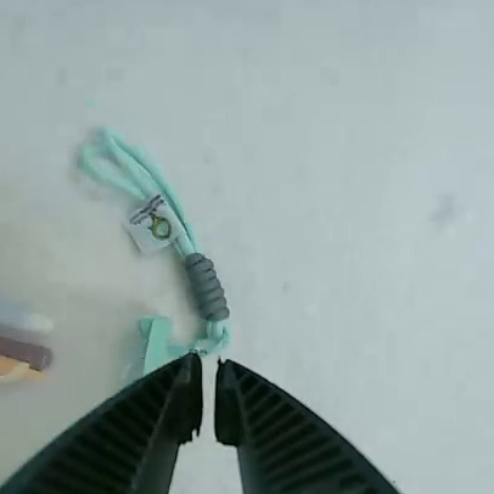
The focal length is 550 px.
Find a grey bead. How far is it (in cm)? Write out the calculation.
Pixel: (207, 287)
Opposite edges: (194, 253), (217, 321)
Apparent size = √((217 − 194)² + (321 − 253)²) = 72 px
True size ≈ 4.0 cm
Distance = focal length × true size ÷ apparent size = 550 × 4.0 ÷ 72 = 30.6 cm
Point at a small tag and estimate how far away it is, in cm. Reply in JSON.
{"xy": [152, 220], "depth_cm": 31.2}
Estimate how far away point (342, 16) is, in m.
0.346
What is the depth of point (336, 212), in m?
0.328
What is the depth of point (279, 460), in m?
0.096
